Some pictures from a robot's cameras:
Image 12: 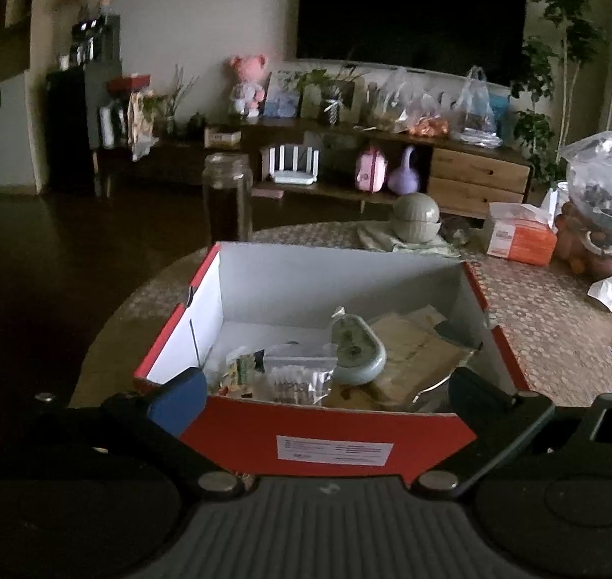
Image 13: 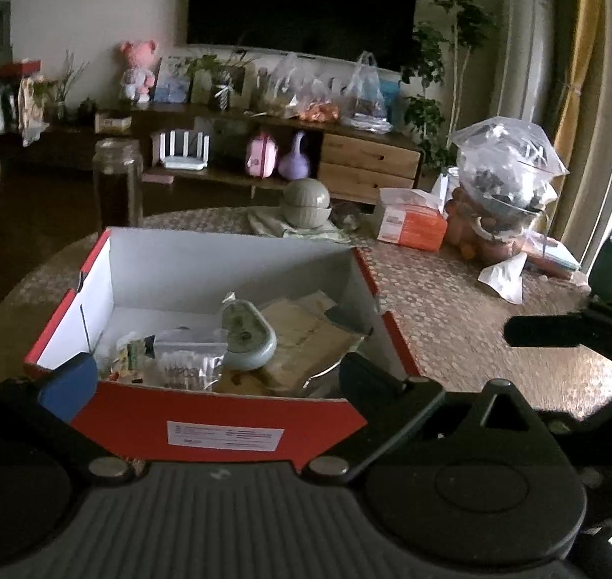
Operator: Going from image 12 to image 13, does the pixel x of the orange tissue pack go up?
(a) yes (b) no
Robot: (b) no
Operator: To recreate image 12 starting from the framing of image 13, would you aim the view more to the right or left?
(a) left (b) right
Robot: (a) left
